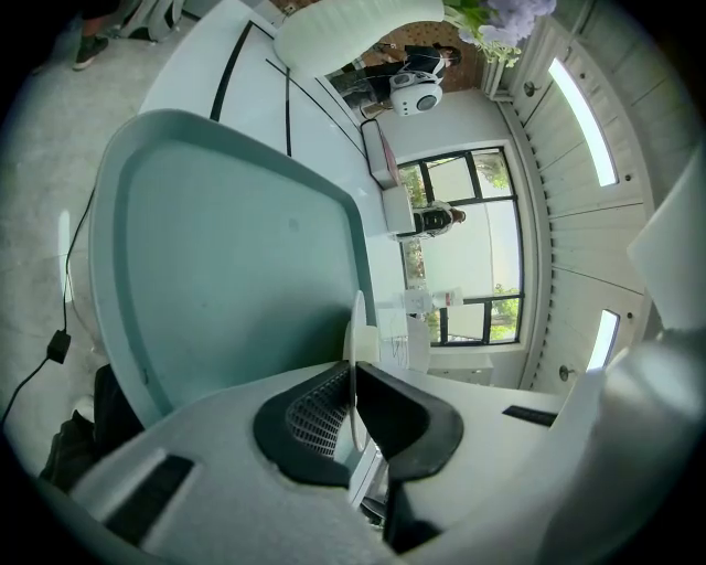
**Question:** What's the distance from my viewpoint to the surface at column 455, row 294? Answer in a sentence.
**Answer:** It's roughly 2.2 metres from the lens.

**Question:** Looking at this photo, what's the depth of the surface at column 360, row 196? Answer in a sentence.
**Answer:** I'd estimate 0.3 metres.

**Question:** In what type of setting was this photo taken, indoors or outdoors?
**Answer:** Indoors, in a room

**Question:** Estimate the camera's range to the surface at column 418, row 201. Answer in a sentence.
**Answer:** The surface at column 418, row 201 sits about 2.7 metres away.

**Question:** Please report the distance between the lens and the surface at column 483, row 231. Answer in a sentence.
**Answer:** It's roughly 2.4 metres from the lens.

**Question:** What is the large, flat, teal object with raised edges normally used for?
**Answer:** It is normally used for carrying or holding items such as food and dishes.

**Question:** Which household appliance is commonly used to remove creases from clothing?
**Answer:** An iron

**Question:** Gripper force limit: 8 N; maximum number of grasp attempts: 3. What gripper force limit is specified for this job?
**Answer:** 8 N

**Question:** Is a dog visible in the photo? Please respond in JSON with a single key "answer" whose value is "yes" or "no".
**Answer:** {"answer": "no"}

